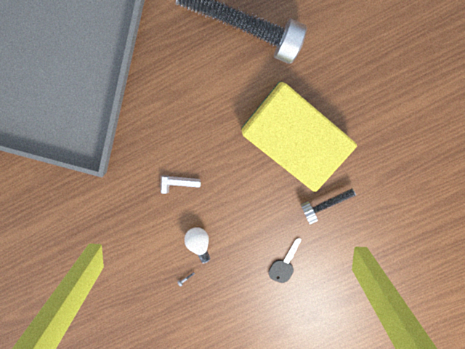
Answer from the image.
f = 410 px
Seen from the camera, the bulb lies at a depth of 0.436 m.
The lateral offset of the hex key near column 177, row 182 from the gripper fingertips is 0.056 m to the left.
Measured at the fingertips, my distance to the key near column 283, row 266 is 0.320 m.
